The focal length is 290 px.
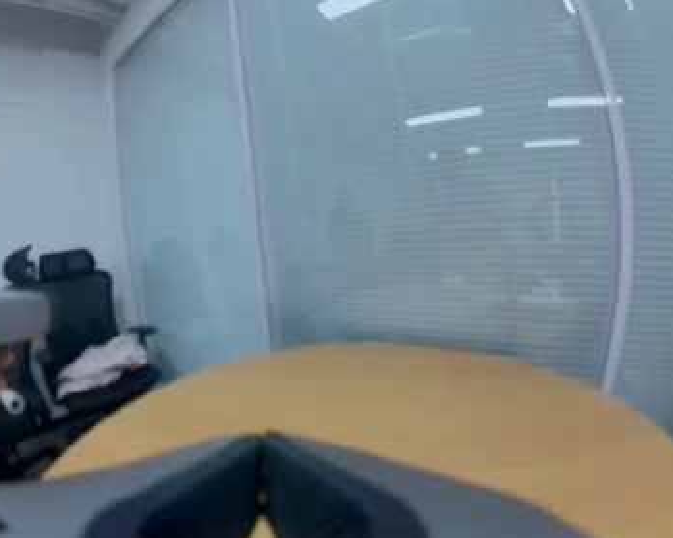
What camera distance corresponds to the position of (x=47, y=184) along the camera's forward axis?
1163 mm

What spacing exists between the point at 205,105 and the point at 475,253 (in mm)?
1150

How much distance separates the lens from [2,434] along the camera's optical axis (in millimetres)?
576

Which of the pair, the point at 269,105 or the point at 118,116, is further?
the point at 118,116

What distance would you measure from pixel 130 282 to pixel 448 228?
1770mm

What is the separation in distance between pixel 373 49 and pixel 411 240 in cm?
56.5

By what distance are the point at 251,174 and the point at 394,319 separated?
0.700 m

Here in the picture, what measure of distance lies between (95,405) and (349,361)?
1187mm

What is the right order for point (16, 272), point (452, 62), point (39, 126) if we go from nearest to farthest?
point (452, 62), point (16, 272), point (39, 126)

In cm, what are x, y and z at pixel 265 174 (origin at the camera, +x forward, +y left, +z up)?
(100.0, 24.3, 34.2)

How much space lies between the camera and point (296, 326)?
40.41 inches

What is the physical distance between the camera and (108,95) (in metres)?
1.388

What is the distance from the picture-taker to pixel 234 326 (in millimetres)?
1163

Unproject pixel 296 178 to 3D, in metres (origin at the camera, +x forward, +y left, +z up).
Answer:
(0.950, 0.126, 0.303)

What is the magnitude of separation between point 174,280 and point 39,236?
0.922 metres

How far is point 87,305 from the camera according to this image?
127.2cm

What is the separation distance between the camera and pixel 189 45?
1.065m

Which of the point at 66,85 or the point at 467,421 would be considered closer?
the point at 467,421

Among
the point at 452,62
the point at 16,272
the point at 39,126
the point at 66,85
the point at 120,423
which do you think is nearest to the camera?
the point at 120,423

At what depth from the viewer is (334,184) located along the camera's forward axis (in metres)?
0.895

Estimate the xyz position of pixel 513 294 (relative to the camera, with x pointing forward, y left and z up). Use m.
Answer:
(0.716, -0.450, -0.055)

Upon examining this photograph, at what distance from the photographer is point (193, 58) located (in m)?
1.066

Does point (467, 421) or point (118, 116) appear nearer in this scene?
point (467, 421)
